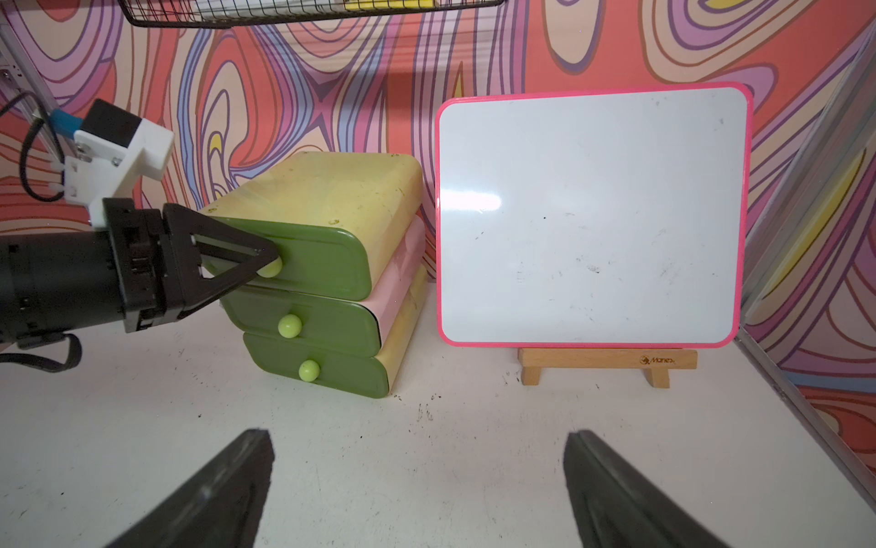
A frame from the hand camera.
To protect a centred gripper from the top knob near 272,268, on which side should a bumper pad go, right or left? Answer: left
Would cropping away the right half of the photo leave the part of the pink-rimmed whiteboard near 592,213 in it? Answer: no
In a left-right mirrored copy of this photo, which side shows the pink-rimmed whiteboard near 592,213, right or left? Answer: left
